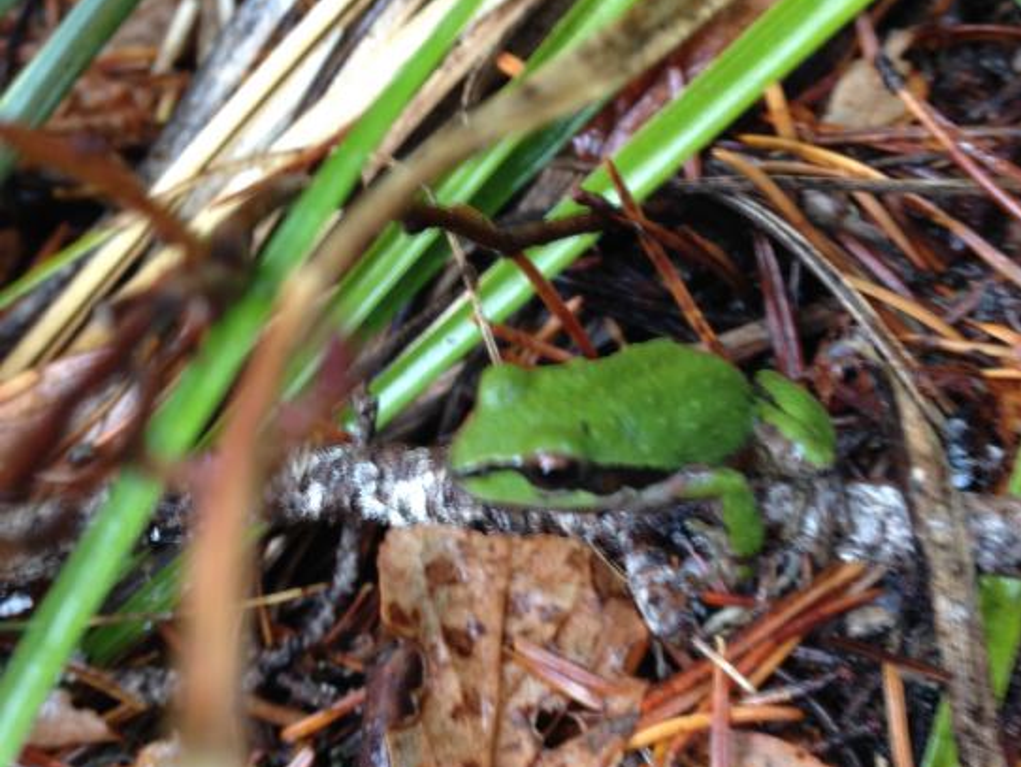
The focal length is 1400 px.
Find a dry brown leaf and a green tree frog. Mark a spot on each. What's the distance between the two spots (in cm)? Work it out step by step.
Dry brown leaf: at (494, 703), depth ≈ 14.9 cm
Green tree frog: at (635, 434), depth ≈ 14.8 cm
Difference in the image plane ≈ 3.2 cm
Depth difference = 14.9 - 14.8 = 0.1 cm
Straight-line distance = √(difference in the image plane² + depth difference²) = √(3.2² + 0.1²) = 3.2 cm
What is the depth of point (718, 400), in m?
0.152
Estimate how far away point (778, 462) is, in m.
0.144
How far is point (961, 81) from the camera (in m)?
0.172
